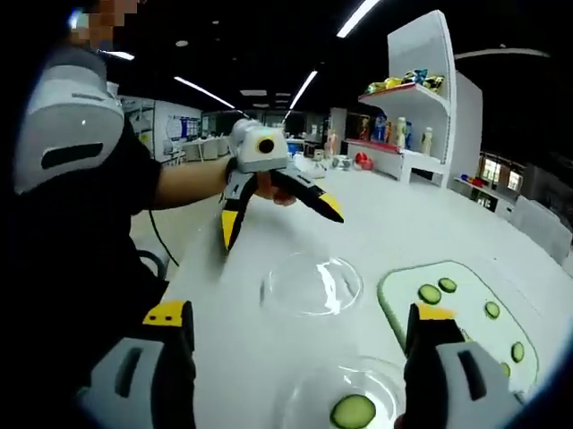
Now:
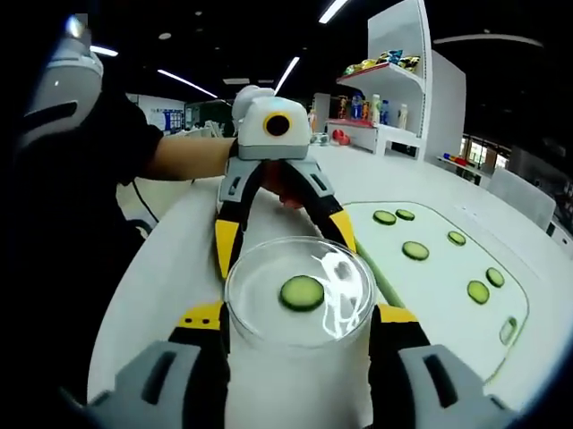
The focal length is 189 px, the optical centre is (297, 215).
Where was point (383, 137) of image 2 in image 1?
[408, 163]
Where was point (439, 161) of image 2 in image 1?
[456, 183]
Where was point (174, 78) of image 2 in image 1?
[191, 86]
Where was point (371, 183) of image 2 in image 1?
[406, 232]
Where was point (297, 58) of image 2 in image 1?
[315, 72]
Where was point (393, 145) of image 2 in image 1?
[414, 168]
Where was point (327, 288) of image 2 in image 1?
[375, 404]
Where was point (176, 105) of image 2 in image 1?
[193, 112]
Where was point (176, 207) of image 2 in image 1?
[187, 267]
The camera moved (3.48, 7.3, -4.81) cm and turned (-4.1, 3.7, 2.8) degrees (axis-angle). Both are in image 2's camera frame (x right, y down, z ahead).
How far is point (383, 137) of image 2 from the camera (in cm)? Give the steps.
Same point in image 1: (408, 163)
Lens distortion: too large to triangulate
Depth ~ 84.9 cm
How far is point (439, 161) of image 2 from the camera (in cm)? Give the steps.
Same point in image 1: (456, 183)
Lens distortion: too large to triangulate
Depth ~ 217.9 cm
